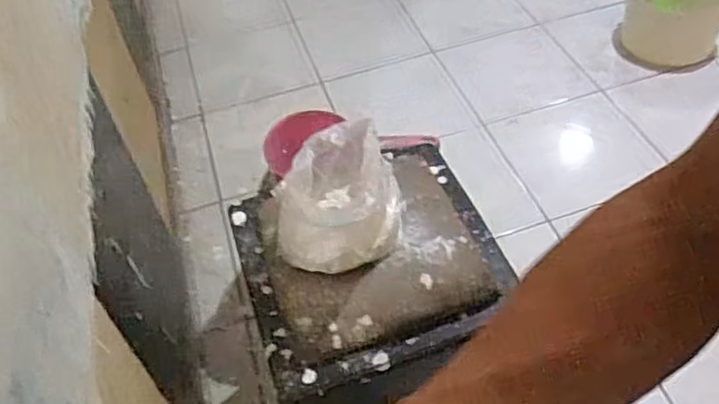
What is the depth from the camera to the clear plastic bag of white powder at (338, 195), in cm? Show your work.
Edge pixels: (341, 121), (340, 273)
True size parallel to the image plane ≈ 17.2 cm
Size in the image = √((341 - 340)² + (273 - 121)²) = 152 px
Focal length ≈ 650 px
Depth = focal length × true size / size in the image = 650 × 17.2 / 152 = 73.6 cm
